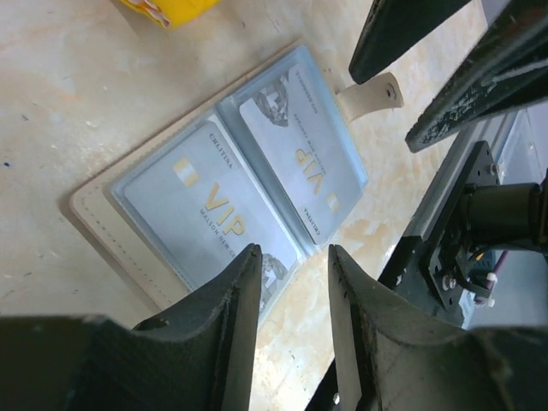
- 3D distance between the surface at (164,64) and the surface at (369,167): 157 millimeters.
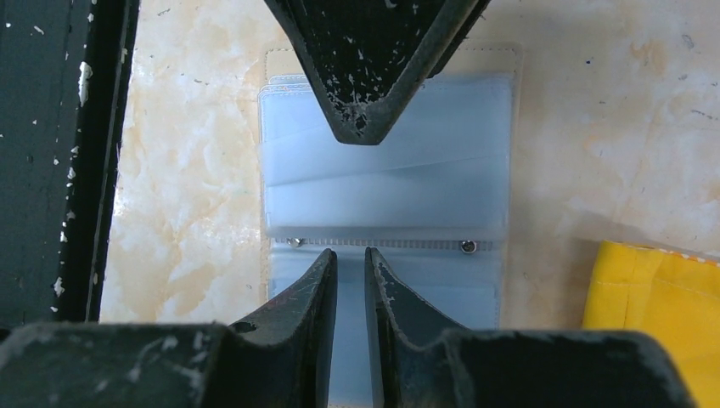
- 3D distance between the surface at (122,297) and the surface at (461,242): 157 millimeters.
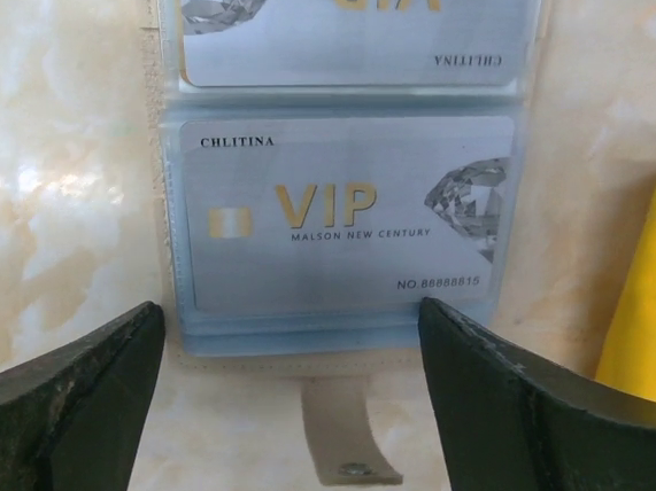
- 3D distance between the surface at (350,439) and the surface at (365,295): 57 millimeters.
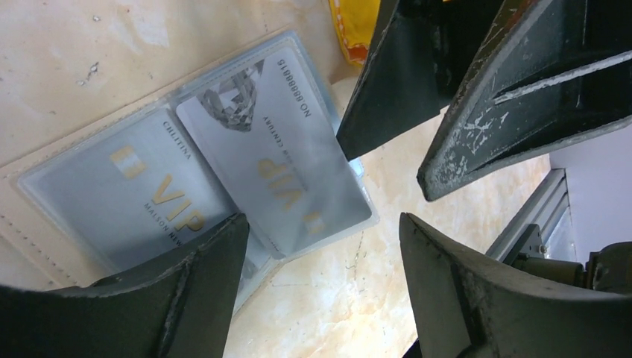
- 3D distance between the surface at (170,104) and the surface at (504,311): 134 millimeters.
